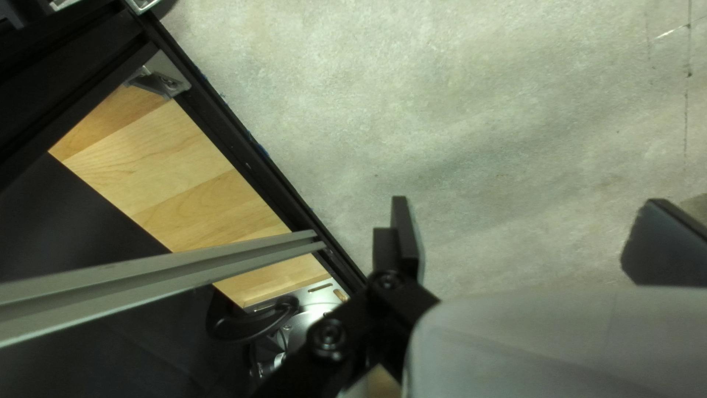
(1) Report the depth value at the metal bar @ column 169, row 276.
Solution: 19.2 cm.
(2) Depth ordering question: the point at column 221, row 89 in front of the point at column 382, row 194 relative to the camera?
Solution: Yes.
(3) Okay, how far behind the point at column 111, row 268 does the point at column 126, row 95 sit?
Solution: 12.4 cm.
